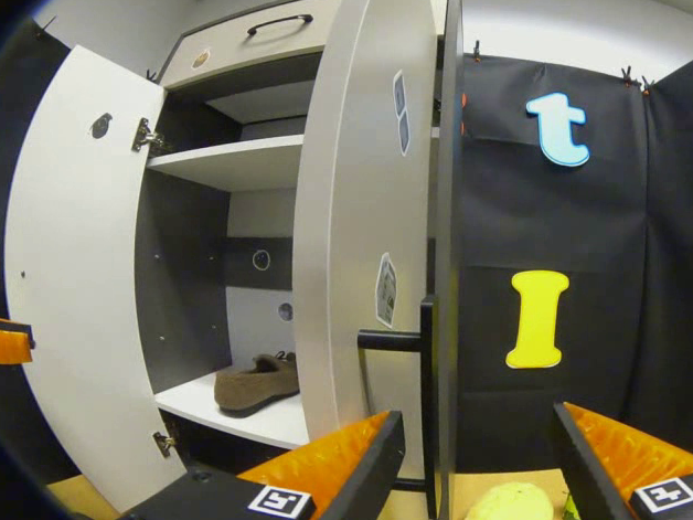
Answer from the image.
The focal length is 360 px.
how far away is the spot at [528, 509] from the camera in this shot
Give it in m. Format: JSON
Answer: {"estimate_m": 0.444}
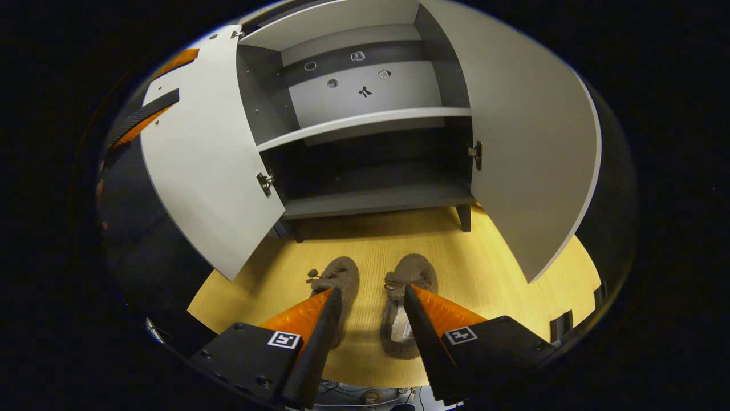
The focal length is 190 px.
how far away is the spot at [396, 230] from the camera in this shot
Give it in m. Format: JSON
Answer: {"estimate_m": 0.482}
